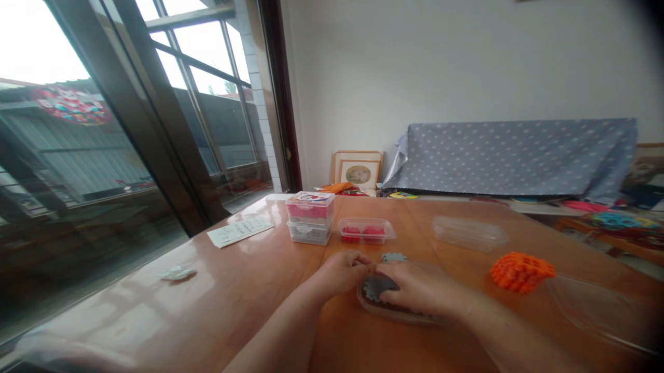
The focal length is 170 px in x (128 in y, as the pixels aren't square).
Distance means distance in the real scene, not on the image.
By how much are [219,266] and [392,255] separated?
0.45 m

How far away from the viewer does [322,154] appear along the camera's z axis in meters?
1.74

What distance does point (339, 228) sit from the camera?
0.52 meters

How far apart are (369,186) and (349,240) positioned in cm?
114.2

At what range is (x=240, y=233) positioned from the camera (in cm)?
56.3

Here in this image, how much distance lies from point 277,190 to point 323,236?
1389 millimetres

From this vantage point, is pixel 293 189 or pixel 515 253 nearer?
pixel 515 253

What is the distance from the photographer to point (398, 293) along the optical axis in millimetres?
265

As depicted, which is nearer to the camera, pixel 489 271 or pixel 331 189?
pixel 489 271

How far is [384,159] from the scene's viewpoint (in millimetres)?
1586

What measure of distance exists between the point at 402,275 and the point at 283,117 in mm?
1511

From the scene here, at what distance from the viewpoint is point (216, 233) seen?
0.56 m

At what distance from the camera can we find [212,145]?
7.795 ft

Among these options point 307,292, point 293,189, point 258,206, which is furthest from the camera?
point 293,189

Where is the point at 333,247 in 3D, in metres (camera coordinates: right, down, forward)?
(-0.001, 0.226, 0.503)

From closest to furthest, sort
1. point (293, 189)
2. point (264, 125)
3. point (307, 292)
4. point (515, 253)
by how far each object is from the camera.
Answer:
point (307, 292)
point (515, 253)
point (264, 125)
point (293, 189)

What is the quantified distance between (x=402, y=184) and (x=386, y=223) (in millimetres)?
1048

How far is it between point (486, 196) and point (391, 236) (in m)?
1.68

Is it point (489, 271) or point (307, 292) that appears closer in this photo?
point (307, 292)

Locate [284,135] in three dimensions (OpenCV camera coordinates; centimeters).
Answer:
(-41.6, -63.1, 139.4)

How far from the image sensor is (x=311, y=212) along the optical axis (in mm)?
450

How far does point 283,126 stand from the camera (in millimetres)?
1349

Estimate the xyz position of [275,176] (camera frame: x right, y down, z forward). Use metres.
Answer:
(-0.588, -0.198, 1.660)
